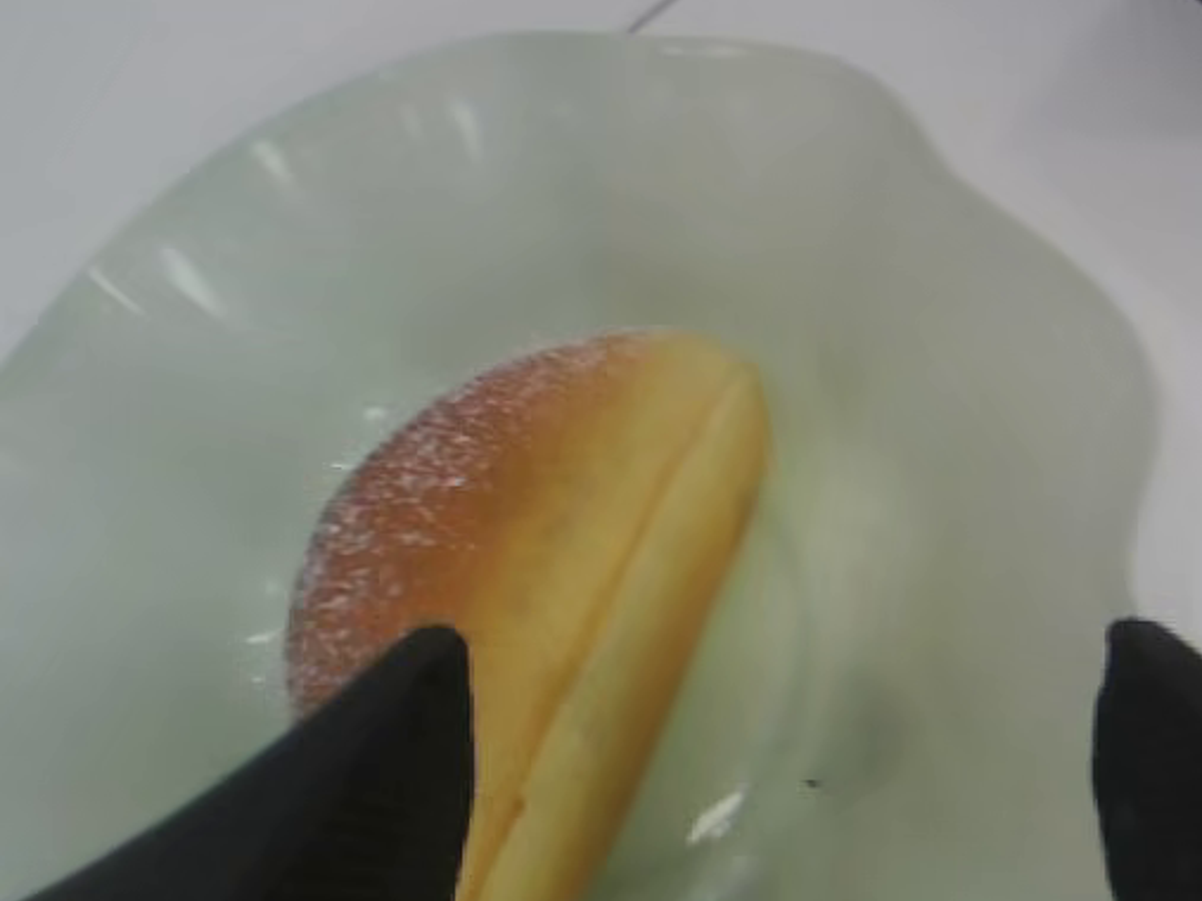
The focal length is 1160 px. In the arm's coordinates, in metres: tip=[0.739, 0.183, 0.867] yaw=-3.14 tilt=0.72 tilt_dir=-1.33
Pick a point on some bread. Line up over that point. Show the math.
Bread: pixel (558, 582)
Spot straight below the gripper: (882, 749)
Gap right in the picture ≈ -0.048 m
Gap up in the picture ≈ 0.024 m
Picture right, in the arm's axes = (cos(yaw), sin(yaw)) = (cos(-3.14), sin(-3.14)) = (-1.000, -0.002)
Picture up, in the arm's axes = (-sin(yaw), cos(yaw)) = (0.002, -1.000)
Move = gap right · picture right + gap up · picture up = -0.048 · (-1.000, -0.002) + 0.024 · (0.002, -1.000) = (0.048, -0.024) m
Target = tip + move = (0.739, 0.183) + (0.048, -0.024) = (0.787, 0.159) m
Distance to move = √(0.048² + (-0.024)²) = 0.054 m
Lined up already (within 0.02 m)? 0.054 ≥ 0.02, so no
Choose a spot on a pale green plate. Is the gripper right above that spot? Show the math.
Pale green plate: pixel (975, 299)
Spot straight below the gripper: (882, 749)
Gap right in the picture ≈ 0.022 m
Gap up in the picture ≈ 0.083 m
Picture right, in the arm's axes = (cos(yaw), sin(yaw)) = (cos(-3.14), sin(-3.14)) = (-1.000, -0.002)
Picture up, in the arm's axes = (-sin(yaw), cos(yaw)) = (0.002, -1.000)
Move = gap right · picture right + gap up · picture up = 0.022 · (-1.000, -0.002) + 0.083 · (0.002, -1.000) = (-0.022, -0.083) m
Target = tip + move = (0.739, 0.183) + (-0.022, -0.083) = (0.717, 0.100) m
Distance to move = √((-0.022)² + (-0.083)²) = 0.086 m
Lined up (within 0.02 m)? 0.086 ≥ 0.02, so no
